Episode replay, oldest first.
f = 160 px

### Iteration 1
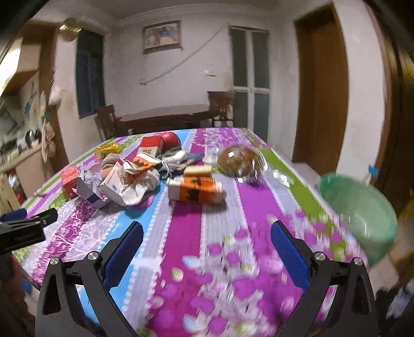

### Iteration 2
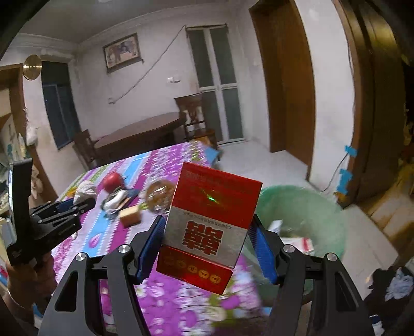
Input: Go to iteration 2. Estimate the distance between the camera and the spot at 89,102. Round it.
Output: about 6 ft
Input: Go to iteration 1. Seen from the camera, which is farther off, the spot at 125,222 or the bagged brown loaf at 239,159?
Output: the bagged brown loaf at 239,159
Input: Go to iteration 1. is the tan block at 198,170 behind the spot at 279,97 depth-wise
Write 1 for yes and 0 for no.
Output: 0
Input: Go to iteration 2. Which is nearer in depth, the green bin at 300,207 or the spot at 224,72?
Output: the green bin at 300,207
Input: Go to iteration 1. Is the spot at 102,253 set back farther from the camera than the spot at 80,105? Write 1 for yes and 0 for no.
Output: 0
